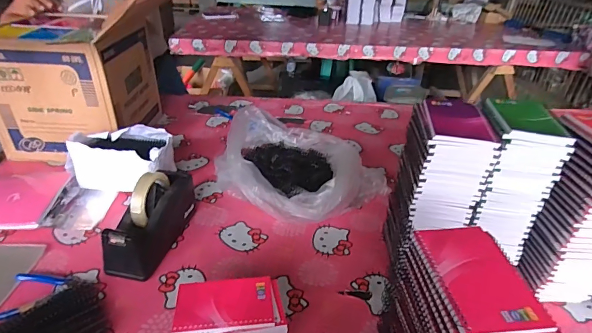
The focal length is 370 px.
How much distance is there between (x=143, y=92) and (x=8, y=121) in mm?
319

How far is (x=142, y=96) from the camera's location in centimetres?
104.0

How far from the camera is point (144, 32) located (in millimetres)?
1051

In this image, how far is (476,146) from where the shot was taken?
1.564 ft

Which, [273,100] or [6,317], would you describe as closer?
[6,317]

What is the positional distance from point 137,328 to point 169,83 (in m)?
1.101

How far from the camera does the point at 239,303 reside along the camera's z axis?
1.662ft

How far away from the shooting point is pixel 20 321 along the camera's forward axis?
1.700ft

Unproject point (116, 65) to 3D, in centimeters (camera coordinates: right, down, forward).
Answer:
(-42.6, -24.0, 88.6)

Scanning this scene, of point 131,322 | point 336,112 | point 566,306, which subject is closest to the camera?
point 131,322

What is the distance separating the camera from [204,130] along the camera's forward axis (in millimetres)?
1119

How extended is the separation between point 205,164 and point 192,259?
0.344m

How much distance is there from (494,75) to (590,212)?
2.220 metres

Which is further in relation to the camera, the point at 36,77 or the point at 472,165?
the point at 36,77

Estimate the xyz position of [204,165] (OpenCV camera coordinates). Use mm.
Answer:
(-235, -3, 960)

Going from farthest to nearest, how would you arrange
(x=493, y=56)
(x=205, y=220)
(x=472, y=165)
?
(x=493, y=56), (x=205, y=220), (x=472, y=165)

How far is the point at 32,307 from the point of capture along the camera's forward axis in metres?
0.545

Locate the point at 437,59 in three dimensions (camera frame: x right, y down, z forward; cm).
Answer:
(86.3, -64.7, 226.4)

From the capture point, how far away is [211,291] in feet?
1.695

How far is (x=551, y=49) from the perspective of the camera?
7.522ft

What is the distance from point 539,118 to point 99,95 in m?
0.876

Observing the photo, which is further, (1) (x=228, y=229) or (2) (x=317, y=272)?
(1) (x=228, y=229)

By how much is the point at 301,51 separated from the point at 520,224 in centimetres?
185.7
